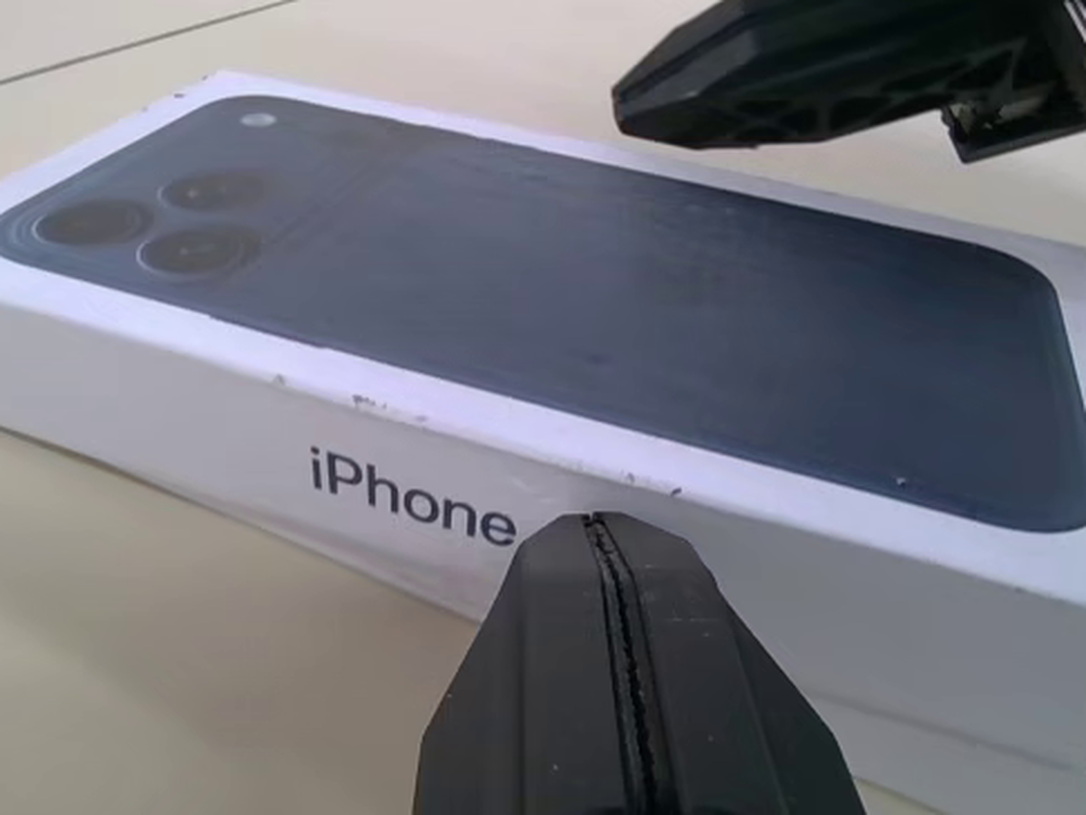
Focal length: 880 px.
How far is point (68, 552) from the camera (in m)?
0.135
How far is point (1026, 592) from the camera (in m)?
0.091
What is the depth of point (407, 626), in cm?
13.6
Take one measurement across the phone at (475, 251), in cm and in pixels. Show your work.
True span ≈ 16.3 cm
Endpoints: (111, 156), (1082, 410)
Span in pixels = √((1082 - 111)² + (410 - 156)²) = 1004 px
